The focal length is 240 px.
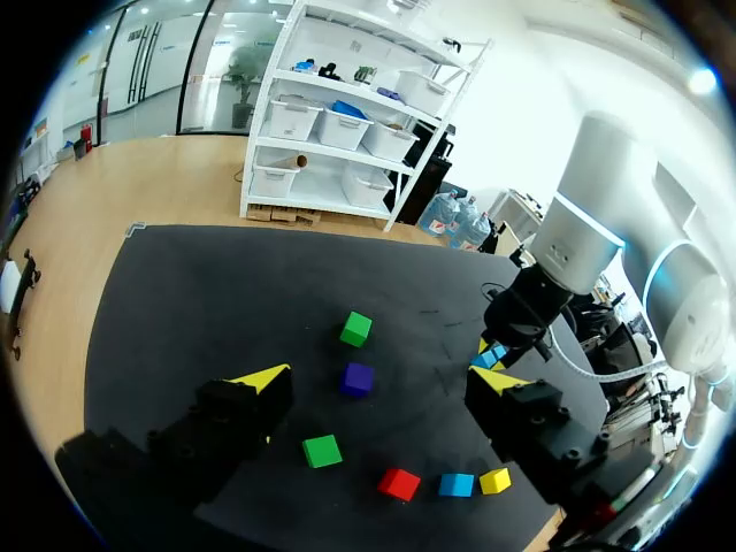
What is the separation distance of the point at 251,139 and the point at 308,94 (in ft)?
1.978

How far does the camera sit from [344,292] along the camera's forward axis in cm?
37.0

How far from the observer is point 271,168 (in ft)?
4.061

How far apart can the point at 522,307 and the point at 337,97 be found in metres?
1.806

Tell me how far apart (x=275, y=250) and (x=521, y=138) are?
302.2cm

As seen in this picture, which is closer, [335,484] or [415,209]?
[335,484]

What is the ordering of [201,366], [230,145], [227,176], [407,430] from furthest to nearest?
[230,145] → [227,176] → [407,430] → [201,366]

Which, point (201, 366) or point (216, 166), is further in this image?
point (216, 166)

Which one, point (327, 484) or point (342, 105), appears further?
point (342, 105)

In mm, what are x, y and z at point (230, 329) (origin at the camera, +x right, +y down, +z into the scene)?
(-181, 59, 252)

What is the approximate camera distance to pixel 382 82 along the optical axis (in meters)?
1.357

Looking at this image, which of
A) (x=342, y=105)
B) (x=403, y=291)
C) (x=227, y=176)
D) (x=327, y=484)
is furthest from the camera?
(x=227, y=176)

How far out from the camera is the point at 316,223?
1683 millimetres

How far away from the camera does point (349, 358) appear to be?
29.9 centimetres

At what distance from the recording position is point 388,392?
0.939 ft

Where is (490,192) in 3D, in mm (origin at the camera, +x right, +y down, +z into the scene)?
(1398, -1107, 2661)

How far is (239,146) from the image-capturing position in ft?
6.823

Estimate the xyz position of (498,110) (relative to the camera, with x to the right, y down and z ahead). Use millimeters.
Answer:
(1271, -1806, 1865)

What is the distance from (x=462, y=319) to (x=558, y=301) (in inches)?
9.26

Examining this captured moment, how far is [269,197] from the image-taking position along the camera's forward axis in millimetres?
1413

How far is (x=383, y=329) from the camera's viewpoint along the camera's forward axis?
35.3 cm

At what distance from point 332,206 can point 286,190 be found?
1.156 ft

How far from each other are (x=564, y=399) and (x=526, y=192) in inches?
122.12
